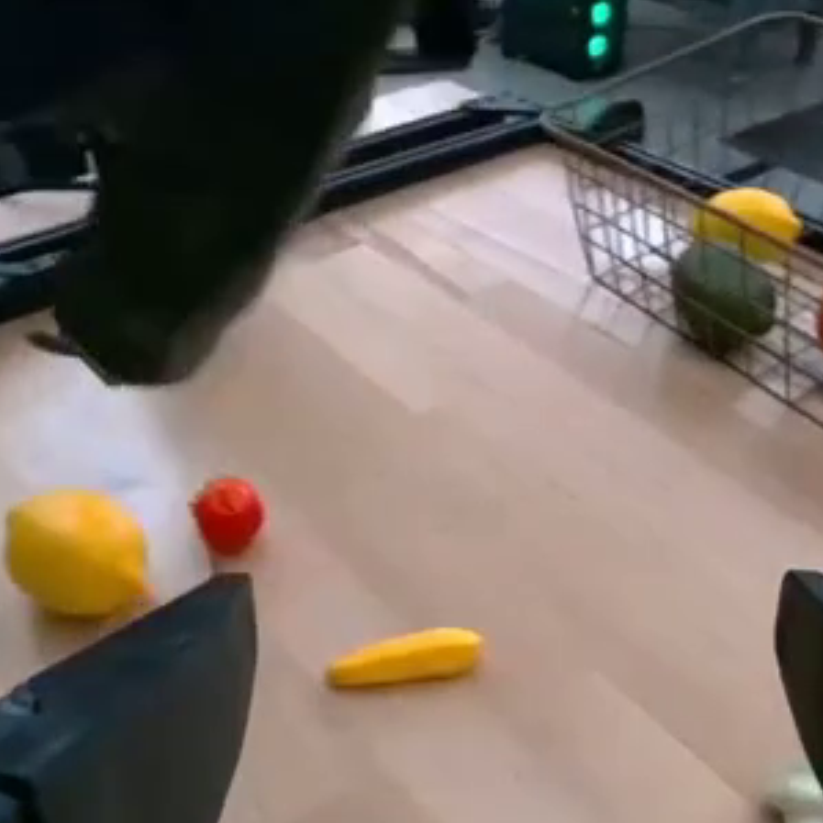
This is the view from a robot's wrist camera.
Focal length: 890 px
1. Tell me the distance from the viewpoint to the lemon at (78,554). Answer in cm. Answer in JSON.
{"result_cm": 38.5}
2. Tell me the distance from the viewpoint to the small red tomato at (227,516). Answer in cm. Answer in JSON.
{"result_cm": 42.6}
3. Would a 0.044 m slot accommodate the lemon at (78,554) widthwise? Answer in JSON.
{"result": false}
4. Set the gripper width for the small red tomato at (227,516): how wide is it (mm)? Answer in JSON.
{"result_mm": 36}
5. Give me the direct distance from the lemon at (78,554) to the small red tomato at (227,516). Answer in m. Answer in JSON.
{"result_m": 0.069}
